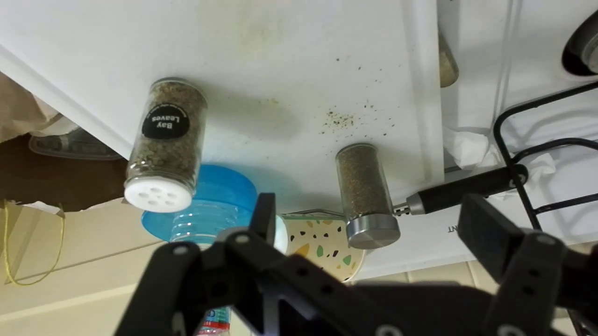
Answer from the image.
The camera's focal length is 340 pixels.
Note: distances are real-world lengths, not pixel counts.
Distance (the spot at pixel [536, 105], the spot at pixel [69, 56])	44 cm
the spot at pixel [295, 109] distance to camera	28 cm
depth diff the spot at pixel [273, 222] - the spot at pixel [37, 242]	-94 cm
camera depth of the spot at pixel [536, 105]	38 cm
